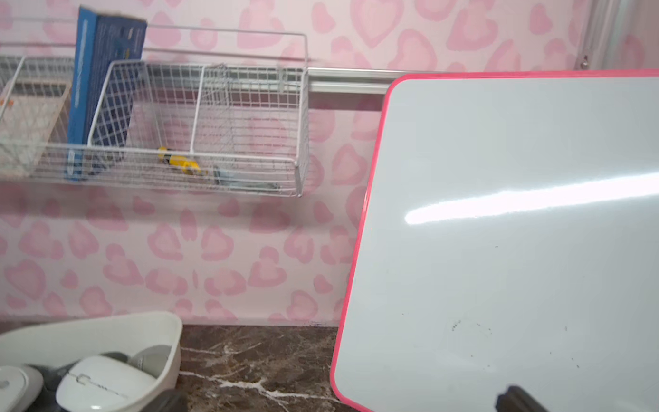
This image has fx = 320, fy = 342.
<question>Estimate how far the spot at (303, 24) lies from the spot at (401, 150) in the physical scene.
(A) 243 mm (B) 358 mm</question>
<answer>A</answer>
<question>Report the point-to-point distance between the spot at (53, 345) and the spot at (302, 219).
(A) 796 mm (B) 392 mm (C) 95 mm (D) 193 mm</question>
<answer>B</answer>
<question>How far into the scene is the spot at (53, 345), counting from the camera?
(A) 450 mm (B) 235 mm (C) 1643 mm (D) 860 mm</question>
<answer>A</answer>
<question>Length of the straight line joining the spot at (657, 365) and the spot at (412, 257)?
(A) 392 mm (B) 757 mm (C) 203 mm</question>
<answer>C</answer>
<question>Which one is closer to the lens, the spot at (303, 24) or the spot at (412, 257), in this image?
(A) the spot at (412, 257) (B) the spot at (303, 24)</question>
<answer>A</answer>
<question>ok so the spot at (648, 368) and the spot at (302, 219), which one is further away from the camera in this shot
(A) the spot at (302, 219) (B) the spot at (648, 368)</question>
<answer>A</answer>
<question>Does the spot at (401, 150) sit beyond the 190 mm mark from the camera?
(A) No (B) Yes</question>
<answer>B</answer>
